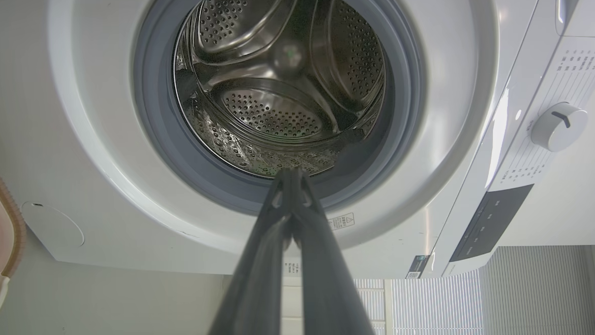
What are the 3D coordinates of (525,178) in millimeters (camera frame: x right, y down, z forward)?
(321, 16, 346)

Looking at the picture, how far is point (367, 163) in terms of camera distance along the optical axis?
0.354m

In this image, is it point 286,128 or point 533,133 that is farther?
point 286,128

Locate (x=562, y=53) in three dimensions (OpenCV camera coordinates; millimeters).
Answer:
(280, -120, 248)

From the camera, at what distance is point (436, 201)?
0.355m

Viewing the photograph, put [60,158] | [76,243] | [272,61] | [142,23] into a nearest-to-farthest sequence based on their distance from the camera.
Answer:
[142,23] → [60,158] → [76,243] → [272,61]

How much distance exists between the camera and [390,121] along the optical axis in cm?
31.0

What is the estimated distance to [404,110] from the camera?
0.968 ft

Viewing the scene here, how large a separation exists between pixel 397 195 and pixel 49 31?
46.3 centimetres

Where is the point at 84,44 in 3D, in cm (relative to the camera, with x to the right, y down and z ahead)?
(-24.0, -13.9, 26.8)

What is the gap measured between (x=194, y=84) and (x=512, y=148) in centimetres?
66.0

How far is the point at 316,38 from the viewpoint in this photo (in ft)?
1.962

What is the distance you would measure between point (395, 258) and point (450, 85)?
0.285 meters

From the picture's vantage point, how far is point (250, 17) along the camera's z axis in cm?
58.4

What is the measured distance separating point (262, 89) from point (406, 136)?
18.31 inches

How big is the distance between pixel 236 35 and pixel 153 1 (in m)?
0.393

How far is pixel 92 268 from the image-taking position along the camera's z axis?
60.7cm

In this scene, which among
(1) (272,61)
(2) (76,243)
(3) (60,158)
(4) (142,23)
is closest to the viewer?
(4) (142,23)

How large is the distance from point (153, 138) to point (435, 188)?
0.390 metres

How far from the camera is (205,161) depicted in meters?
0.399

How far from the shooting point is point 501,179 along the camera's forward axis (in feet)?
1.113

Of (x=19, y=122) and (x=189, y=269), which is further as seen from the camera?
(x=189, y=269)

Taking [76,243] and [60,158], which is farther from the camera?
[76,243]
